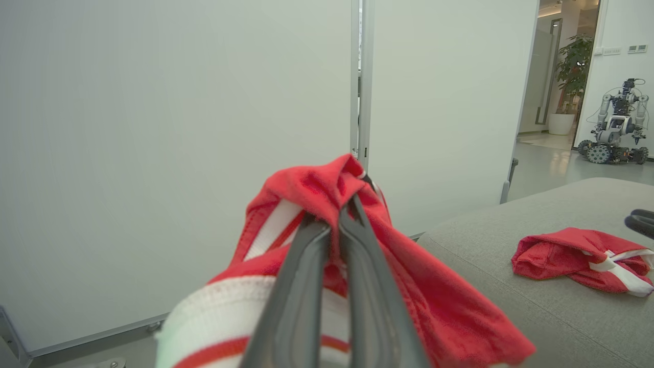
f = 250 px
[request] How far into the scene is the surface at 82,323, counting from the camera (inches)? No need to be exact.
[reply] 24
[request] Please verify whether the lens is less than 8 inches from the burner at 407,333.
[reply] can't see any burner
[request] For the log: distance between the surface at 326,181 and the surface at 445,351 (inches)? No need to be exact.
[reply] 3
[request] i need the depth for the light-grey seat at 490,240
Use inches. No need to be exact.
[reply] 22
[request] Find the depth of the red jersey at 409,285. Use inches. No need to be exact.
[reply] 4
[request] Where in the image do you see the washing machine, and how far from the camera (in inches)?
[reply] not in the image
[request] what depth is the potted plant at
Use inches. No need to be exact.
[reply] 142
